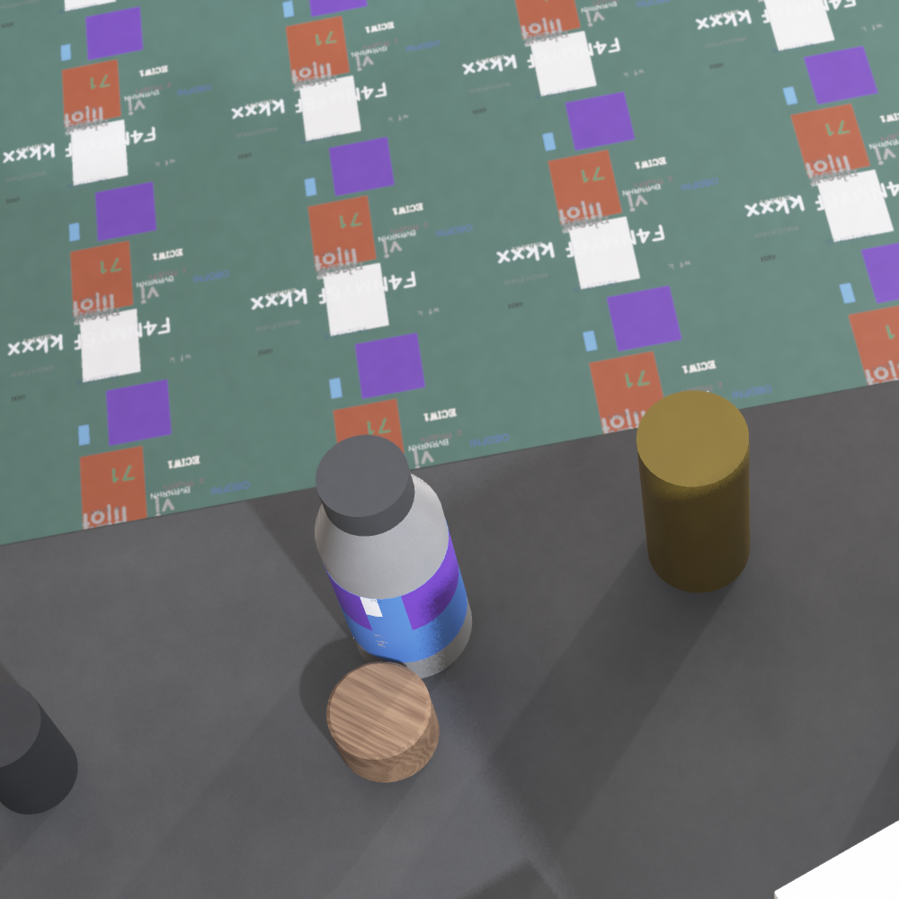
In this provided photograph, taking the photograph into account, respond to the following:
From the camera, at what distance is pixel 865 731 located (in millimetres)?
699

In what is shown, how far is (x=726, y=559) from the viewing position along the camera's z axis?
2.350 ft

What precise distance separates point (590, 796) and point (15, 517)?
1125 millimetres

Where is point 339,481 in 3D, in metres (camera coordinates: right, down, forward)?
(-0.035, 0.010, 0.647)

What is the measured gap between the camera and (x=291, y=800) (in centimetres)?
71.3

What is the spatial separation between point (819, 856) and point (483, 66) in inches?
53.03

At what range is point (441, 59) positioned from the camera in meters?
1.94

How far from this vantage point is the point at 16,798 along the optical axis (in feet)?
2.33

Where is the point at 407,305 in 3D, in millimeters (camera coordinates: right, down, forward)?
(-37, -127, 1800)

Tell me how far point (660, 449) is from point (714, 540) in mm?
45

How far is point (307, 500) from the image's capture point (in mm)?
774

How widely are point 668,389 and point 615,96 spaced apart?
0.32 metres

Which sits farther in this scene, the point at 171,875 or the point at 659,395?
the point at 659,395

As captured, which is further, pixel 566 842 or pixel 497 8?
pixel 497 8

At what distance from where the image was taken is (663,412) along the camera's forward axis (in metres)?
0.68

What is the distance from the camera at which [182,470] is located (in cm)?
174.4

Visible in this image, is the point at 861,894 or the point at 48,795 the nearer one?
the point at 861,894

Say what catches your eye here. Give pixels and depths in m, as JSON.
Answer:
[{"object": "cylinder", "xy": [383, 721], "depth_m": 0.698}]
